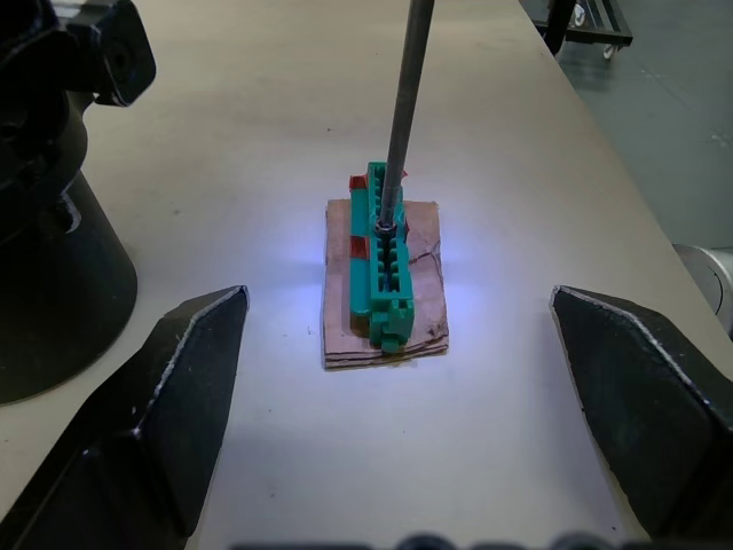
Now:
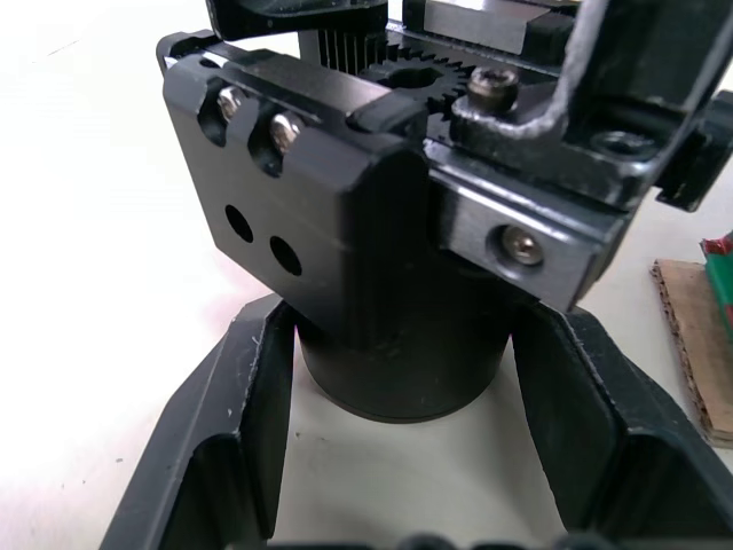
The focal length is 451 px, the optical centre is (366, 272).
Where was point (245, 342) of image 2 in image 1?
on the gripper
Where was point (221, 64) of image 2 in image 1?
out of view
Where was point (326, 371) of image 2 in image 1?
on the gripper
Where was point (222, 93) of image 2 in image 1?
out of view
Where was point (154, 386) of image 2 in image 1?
out of view
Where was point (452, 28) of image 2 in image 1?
out of view
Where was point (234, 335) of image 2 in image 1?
on the gripper
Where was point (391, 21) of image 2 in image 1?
out of view
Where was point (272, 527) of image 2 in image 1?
on the gripper
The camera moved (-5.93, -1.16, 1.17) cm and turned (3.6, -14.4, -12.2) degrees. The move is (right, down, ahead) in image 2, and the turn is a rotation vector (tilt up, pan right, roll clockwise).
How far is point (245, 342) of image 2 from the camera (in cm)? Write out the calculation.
Same point in image 1: it moves with the camera, so can't triangulate
Depth: about 6.8 cm
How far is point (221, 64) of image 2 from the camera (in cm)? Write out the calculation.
Same point in image 1: out of view, so can't triangulate
Depth: about 6.2 cm
